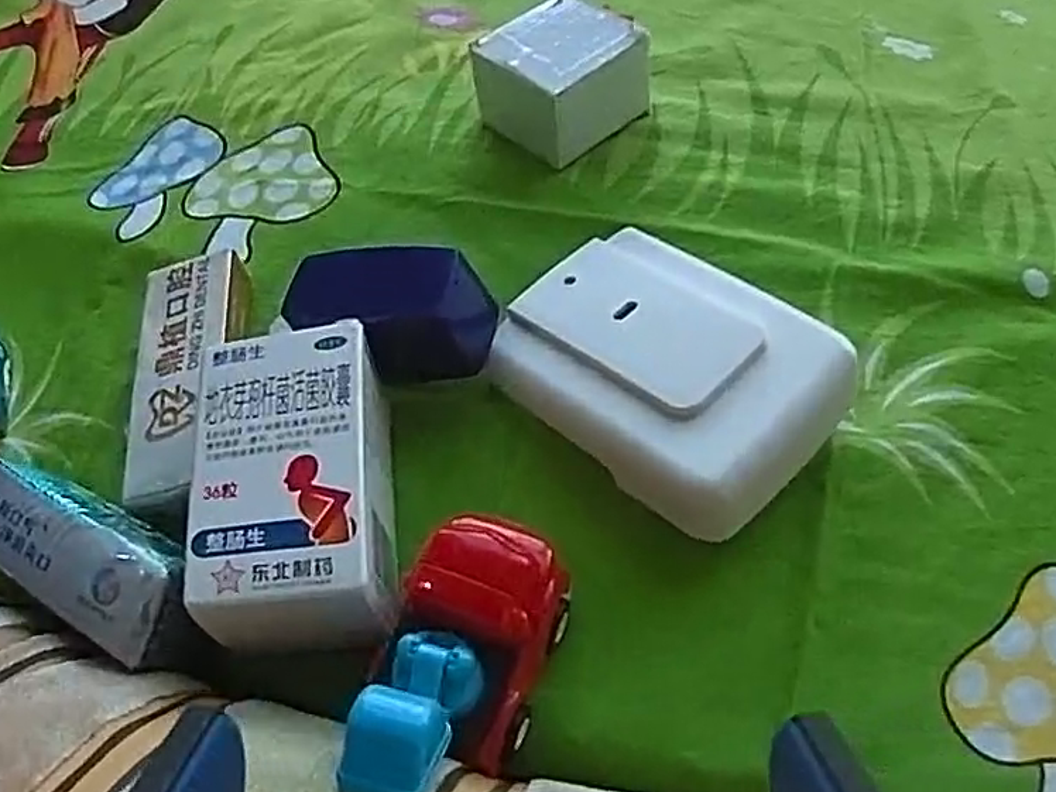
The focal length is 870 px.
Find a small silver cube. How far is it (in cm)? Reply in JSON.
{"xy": [562, 75], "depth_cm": 23.9}
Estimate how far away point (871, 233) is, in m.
0.243
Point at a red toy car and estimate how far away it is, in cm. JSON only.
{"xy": [483, 579], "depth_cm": 17.9}
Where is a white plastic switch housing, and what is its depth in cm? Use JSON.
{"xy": [703, 387], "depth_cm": 19.4}
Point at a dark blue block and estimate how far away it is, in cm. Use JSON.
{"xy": [421, 305], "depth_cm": 20.3}
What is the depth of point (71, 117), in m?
0.317
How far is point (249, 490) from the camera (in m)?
0.181
